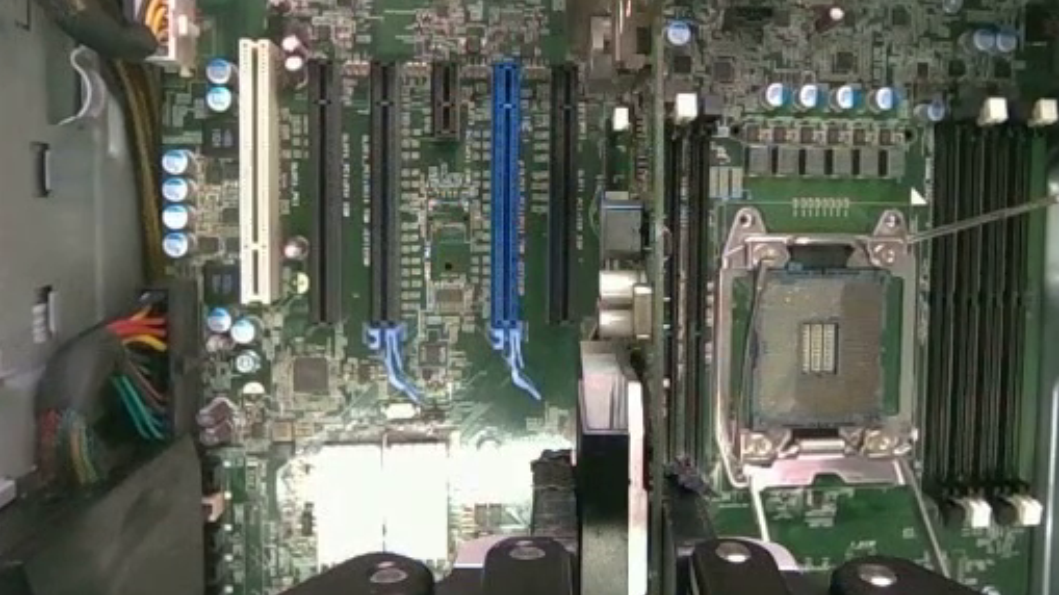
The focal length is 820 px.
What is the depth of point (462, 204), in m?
0.287
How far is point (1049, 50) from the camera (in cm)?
30.7
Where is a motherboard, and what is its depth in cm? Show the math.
Pixel: (412, 494)
Edges: (177, 272), (1038, 260)
Size in the image = √((1038 - 177)² + (272 - 260)²) = 861 px
Real size ≈ 31.4 cm
Distance from the camera = focal length × real size / size in the image = 820 × 31.4 / 861 = 29.9 cm
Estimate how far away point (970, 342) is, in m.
0.310
